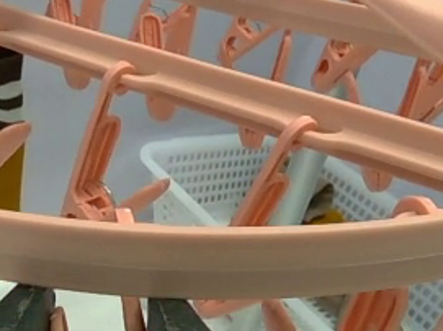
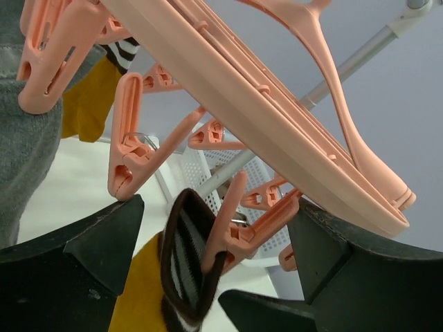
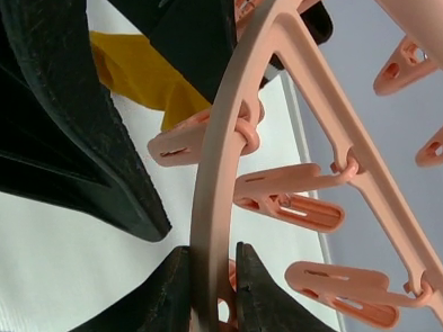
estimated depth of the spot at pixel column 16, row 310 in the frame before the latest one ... 6.3cm
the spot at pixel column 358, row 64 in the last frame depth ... 55.8cm
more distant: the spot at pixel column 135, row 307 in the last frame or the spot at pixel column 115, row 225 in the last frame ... the spot at pixel column 115, row 225 in the last frame
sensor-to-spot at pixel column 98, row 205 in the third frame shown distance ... 15.1cm
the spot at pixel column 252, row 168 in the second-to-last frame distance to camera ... 76.3cm
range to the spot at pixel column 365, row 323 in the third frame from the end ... 16.9cm
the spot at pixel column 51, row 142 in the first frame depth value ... 62.1cm
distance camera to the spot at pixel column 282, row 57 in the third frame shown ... 15.6cm
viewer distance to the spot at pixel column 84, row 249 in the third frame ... 43.4cm
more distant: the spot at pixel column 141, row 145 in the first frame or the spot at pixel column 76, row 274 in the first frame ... the spot at pixel column 141, row 145 in the first frame
